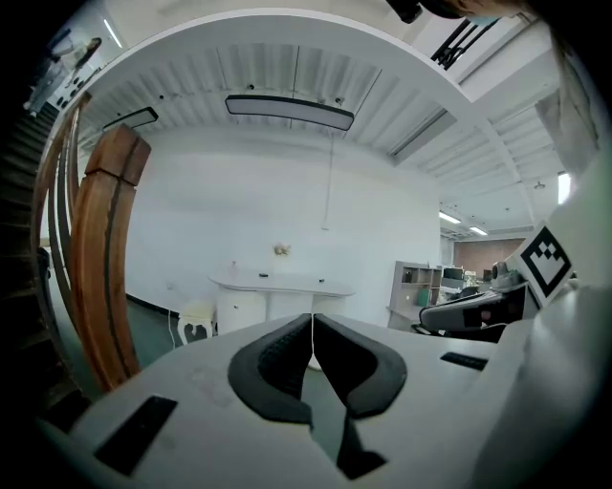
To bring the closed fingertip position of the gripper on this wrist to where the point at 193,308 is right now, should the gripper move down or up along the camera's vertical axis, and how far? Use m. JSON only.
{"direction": "down", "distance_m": 0.468}

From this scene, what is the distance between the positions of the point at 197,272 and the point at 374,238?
2044 mm

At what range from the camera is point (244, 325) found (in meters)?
0.901

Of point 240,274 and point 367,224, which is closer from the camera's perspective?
point 240,274

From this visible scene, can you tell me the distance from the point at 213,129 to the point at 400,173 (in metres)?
2.631

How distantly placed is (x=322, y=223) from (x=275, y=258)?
2.037 feet

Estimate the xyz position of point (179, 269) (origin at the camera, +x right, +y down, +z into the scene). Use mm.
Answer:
(-1444, 289, 1289)

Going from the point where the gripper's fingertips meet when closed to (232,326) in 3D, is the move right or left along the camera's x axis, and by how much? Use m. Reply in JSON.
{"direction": "left", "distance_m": 0.541}

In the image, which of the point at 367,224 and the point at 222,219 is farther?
the point at 367,224

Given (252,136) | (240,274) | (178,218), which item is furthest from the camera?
(252,136)

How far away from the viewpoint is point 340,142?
1.632 meters

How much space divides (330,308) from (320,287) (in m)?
0.180

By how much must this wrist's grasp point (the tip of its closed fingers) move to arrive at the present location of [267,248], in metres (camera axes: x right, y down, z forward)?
(-0.429, -0.005, 1.340)

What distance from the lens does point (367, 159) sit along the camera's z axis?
66.01 inches

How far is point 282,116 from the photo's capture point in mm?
1067

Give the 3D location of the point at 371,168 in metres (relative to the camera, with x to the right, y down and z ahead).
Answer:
(0.826, -0.991, 1.676)

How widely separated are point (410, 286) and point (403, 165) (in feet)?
5.676

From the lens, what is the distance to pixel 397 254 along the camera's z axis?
167.4 cm

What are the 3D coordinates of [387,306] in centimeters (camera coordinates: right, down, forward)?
(101.3, 79.4, 162.6)

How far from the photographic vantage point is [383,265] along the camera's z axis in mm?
1637

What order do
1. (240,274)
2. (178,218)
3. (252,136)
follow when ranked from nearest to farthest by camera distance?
1. (240,274)
2. (178,218)
3. (252,136)

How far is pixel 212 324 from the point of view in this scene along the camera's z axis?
1027 millimetres

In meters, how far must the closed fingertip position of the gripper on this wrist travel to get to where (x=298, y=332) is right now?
0.035

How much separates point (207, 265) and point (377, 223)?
6.544 feet

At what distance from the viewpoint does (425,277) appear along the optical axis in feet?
5.362

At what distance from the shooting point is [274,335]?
6.6 centimetres
